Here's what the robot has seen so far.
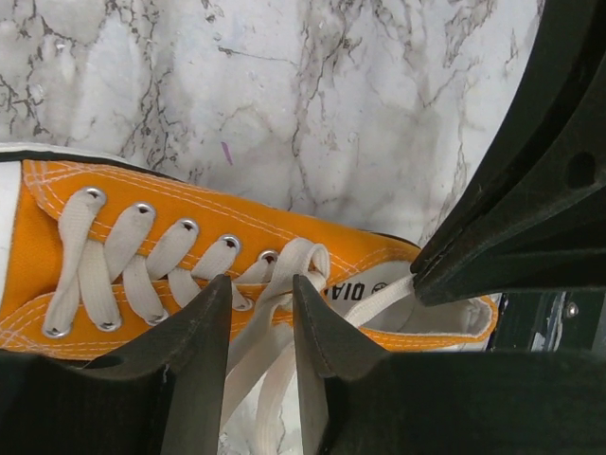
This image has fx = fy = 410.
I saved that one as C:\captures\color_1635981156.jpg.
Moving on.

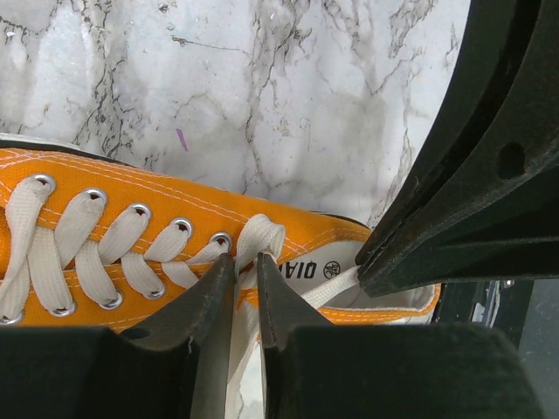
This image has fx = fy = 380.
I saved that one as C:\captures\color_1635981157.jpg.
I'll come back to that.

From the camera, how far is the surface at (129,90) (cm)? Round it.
18
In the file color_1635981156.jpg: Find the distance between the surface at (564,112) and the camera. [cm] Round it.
11
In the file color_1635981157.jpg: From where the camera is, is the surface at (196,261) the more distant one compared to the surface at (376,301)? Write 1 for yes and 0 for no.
0
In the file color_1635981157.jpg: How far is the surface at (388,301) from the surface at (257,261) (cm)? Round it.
9
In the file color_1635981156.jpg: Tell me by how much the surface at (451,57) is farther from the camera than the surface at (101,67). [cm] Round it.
10
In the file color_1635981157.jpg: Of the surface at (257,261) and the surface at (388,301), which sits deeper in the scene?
surface at (388,301)
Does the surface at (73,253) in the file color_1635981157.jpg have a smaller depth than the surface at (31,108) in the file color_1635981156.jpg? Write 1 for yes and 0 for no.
1
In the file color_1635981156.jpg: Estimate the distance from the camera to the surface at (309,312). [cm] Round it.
10
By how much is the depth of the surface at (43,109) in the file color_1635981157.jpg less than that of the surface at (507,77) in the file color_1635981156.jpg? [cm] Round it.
14
